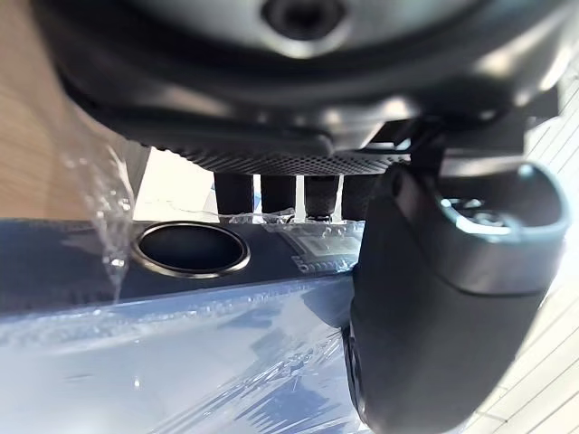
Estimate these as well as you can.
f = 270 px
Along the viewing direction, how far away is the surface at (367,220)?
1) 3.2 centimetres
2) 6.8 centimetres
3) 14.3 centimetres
2) 6.8 centimetres
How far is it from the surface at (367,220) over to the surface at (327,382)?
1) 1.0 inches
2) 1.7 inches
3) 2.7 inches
3) 2.7 inches
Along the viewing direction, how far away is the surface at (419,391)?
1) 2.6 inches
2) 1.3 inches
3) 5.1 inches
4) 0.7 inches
1) 2.6 inches
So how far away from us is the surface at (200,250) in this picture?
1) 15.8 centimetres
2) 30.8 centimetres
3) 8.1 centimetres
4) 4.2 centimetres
3) 8.1 centimetres
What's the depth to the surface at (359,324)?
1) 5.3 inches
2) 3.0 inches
2) 3.0 inches
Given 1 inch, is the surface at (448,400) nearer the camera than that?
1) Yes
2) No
2) No
